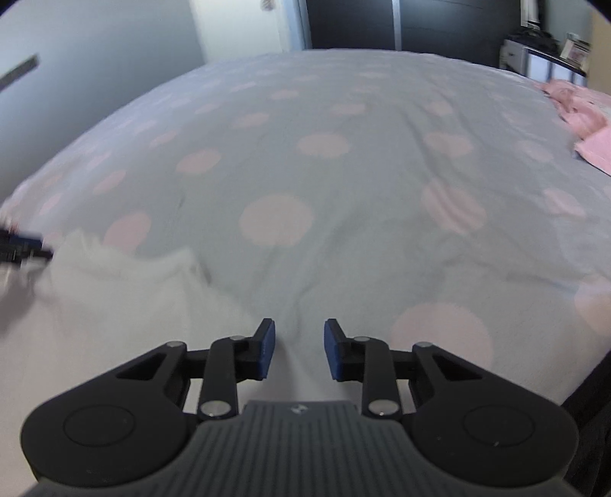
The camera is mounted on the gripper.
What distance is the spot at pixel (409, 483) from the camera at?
Roughly 3.5 centimetres from the viewpoint.
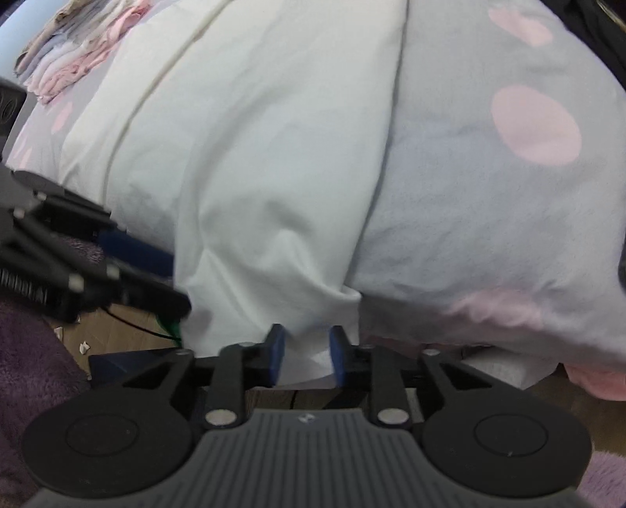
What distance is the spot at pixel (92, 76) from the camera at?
Roughly 34.0 centimetres from the viewpoint.
